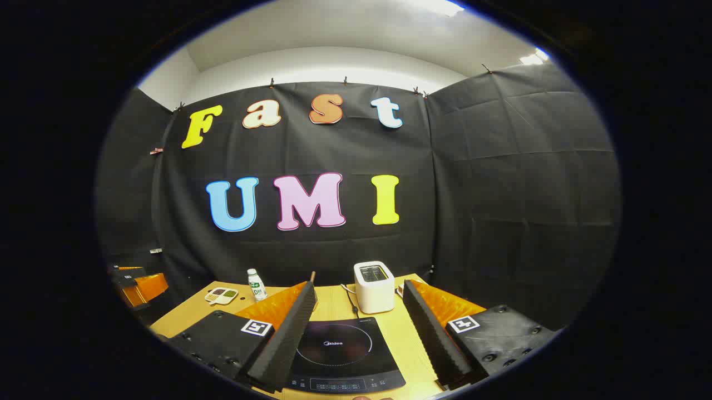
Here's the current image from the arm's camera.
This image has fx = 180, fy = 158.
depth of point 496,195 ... 73.7 cm
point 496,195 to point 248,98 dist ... 159.1 cm
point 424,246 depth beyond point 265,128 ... 26.6 cm
